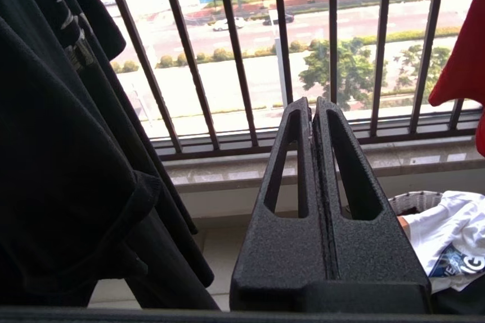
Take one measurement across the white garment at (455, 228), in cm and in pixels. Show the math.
True size: about 21.1 cm
Edge pixels: (442, 196), (477, 277)
Size in pixels = sqrt((477 - 442)^2 + (277 - 196)^2) = 88 px
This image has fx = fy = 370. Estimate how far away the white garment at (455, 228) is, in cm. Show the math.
Depth = focal length * true size / size in pixels = 370 * 21.1 / 88 = 88.7 cm
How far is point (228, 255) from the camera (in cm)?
131.1
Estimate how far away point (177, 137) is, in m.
1.228
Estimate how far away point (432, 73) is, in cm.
108.4
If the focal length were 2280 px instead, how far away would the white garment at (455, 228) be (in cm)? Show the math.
Depth = focal length * true size / size in pixels = 2280 * 21.1 / 88 = 546.7 cm
